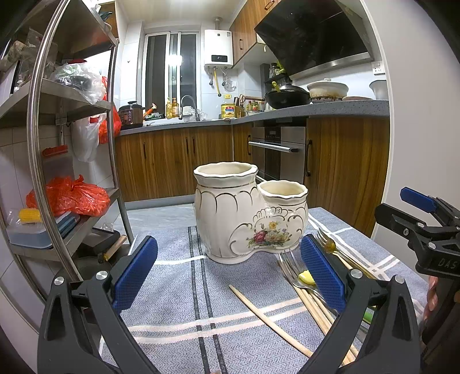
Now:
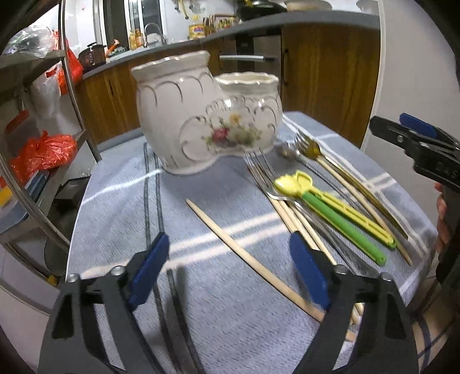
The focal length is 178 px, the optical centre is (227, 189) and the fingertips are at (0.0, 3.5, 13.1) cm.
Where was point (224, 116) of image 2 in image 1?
[264, 223]
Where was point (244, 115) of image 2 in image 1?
[280, 222]
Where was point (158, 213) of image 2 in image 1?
[205, 292]
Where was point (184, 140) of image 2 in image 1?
[233, 240]
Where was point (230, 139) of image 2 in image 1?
[266, 240]
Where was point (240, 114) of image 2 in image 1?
[277, 221]
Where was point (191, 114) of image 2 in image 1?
[242, 221]
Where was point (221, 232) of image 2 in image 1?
[257, 310]
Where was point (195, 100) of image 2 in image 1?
[246, 210]
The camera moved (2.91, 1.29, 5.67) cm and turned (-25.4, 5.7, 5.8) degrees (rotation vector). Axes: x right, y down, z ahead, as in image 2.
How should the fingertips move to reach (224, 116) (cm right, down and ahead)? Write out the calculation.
Match in image 1: (264, 223)
Lens distortion: too large to triangulate
Estimated depth ~ 17.4 cm
Right of the camera ~ -0.4 cm
Down from the camera ~ -7.5 cm
Offset = (right, down, depth) - fingertips = (-0.4, -7.5, 17.4) - (0.0, 3.5, 13.1) = (-0.4, -11.0, 4.3) cm
Between the fingers? no
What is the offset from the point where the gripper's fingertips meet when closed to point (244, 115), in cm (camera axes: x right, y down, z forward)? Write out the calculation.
Match in image 1: (280, 222)
Lens distortion: too large to triangulate
Estimated depth ~ 17.6 cm
Right of the camera ~ 1.8 cm
Down from the camera ~ -7.7 cm
Offset = (right, down, depth) - fingertips = (1.8, -7.7, 17.6) - (0.0, 3.5, 13.1) = (1.8, -11.2, 4.5) cm
Between the fingers? no
